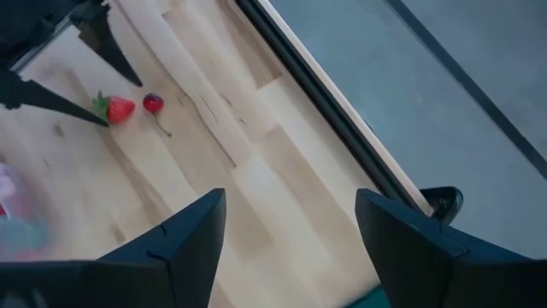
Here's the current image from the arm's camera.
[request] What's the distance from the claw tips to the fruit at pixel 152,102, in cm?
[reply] 27.2 cm.
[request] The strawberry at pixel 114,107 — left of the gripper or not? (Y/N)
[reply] Y.
